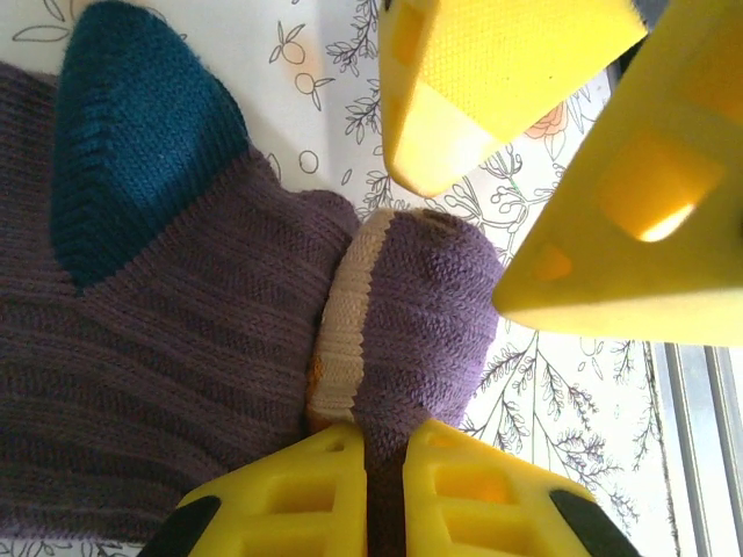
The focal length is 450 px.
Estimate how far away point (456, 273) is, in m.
0.085
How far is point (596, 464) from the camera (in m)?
0.156
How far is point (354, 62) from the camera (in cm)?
13.5
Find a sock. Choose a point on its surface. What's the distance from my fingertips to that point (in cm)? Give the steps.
Where the fingertips would meet: at (384, 444), depth ≈ 9.4 cm
Sock: at (406, 337), depth ≈ 8.3 cm
Ahead = object depth - fingertip depth = 8.3 - 9.4 = -1.1 cm
Right of the fingertips ≈ 0.4 cm
Down from the fingertips ≈ -2.4 cm
Straight-line distance = √(ahead² + right² + down²) = √((-1.1)² + 0.4² + (-2.4)²) = 2.7 cm
